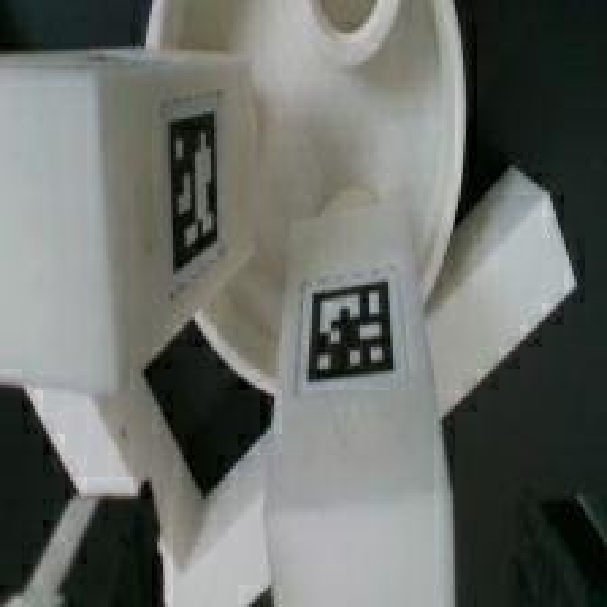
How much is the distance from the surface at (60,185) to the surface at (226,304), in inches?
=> 3.1
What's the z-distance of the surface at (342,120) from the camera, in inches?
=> 6.1
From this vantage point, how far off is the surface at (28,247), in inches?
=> 3.3
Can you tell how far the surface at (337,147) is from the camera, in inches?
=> 6.2
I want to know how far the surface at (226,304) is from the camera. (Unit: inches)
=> 6.2
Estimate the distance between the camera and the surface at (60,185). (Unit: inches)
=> 3.2
